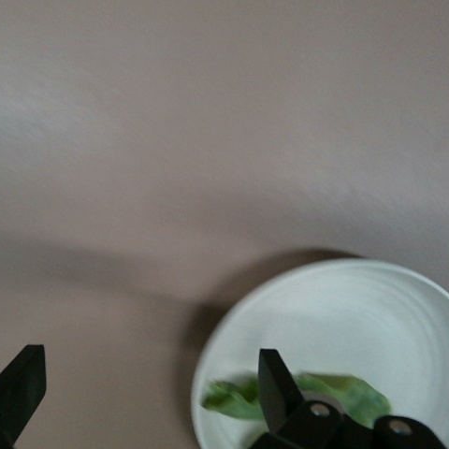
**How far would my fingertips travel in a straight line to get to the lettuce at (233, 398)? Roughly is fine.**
12 centimeters

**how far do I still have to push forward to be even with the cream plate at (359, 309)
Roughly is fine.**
9 centimeters

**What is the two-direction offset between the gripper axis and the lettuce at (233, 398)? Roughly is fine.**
5 centimeters to the right, 6 centimeters down

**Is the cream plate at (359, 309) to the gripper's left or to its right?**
right

